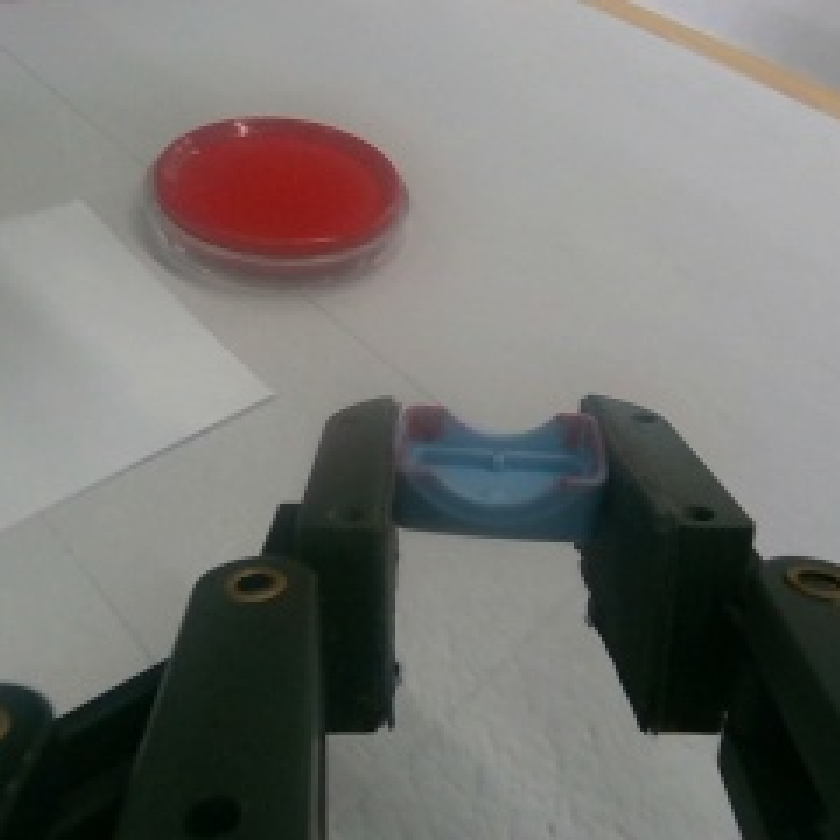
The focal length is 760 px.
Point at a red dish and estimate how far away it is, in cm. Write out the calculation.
Position in the image: (278, 190)
Edge pixels: (152, 196), (404, 196)
Size in the image = 404 − 152 = 252 px
Real size ≈ 7.4 cm
Distance from the camera = focal length × real size / size in the image = 760 × 7.4 / 252 = 22.3 cm
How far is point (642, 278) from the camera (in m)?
0.25
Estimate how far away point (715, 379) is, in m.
0.22
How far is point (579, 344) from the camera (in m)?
0.22
